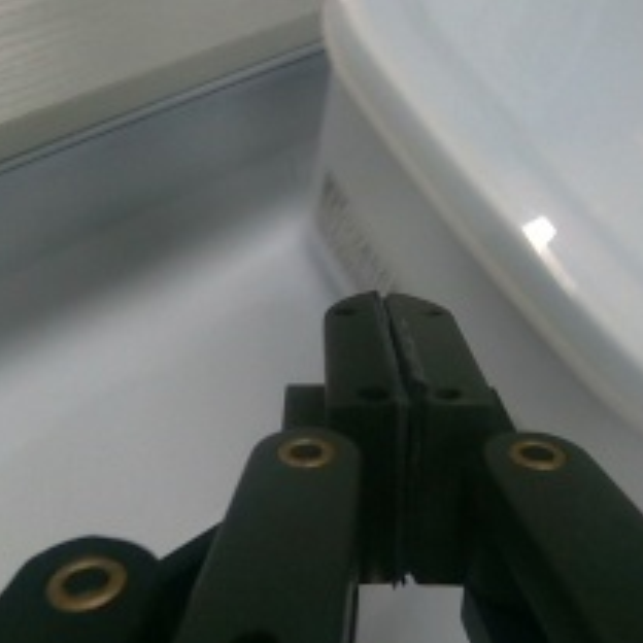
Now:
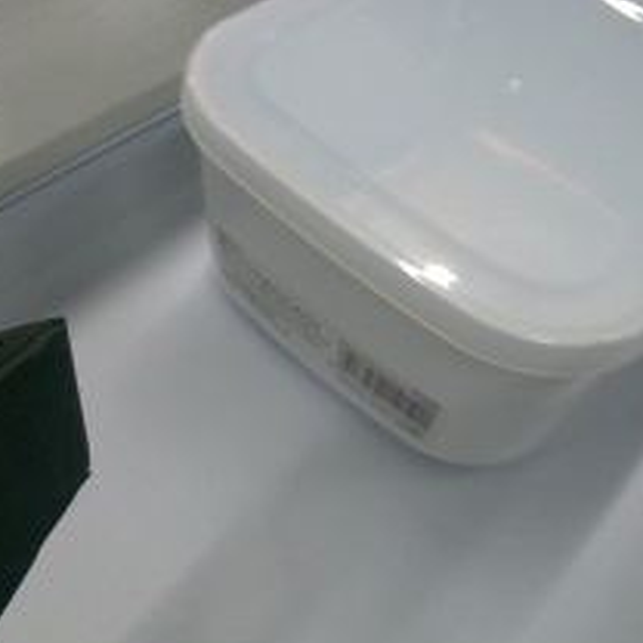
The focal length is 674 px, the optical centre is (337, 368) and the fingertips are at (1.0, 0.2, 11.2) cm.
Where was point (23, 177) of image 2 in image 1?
[109, 112]
